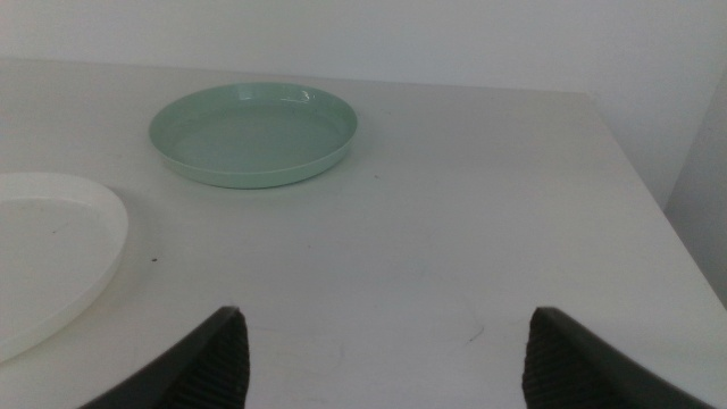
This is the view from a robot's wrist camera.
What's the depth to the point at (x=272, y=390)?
0.267 meters.
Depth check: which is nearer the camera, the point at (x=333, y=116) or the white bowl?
The white bowl.
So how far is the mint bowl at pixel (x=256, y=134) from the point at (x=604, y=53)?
0.396 meters.
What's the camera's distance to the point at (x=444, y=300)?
0.322 meters.
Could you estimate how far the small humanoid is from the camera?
This photo doesn't show any small humanoid.
